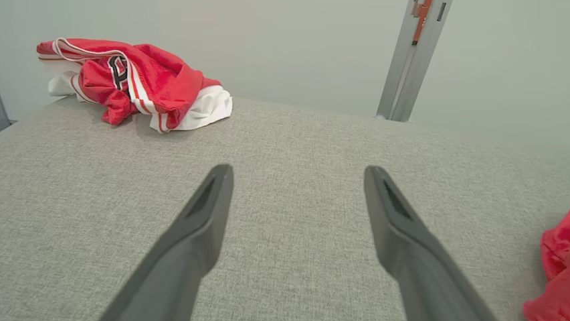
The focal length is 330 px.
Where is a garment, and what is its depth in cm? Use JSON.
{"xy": [129, 77], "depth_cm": 33.7}
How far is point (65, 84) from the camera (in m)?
0.404
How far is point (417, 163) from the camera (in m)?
0.352
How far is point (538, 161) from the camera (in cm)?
40.0
